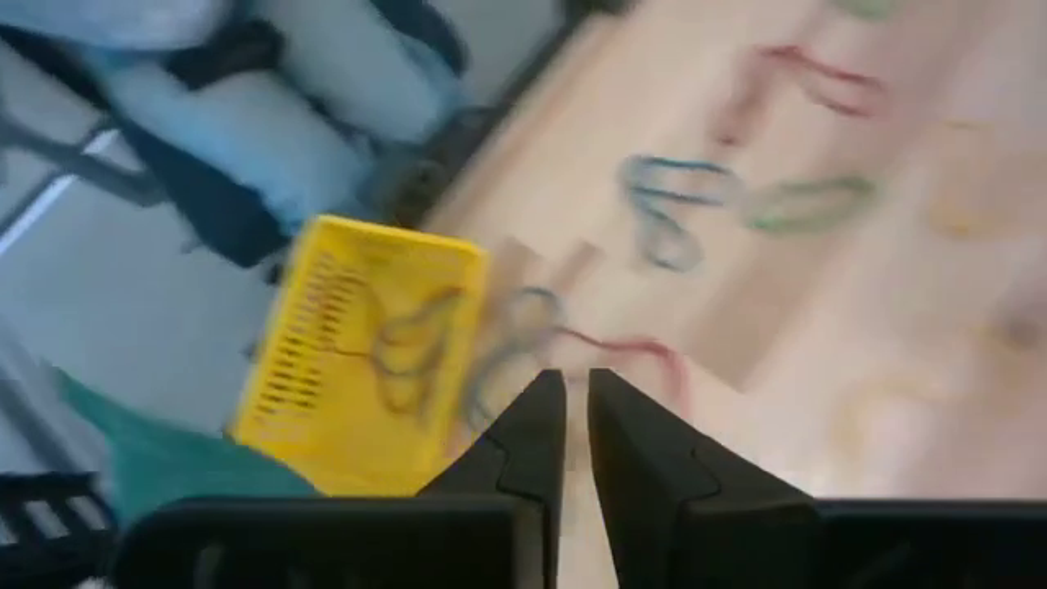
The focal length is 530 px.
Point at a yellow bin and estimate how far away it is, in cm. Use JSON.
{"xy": [347, 414], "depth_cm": 33.9}
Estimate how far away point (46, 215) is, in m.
1.489
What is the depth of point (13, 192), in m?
1.521
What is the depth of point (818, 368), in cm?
30.6
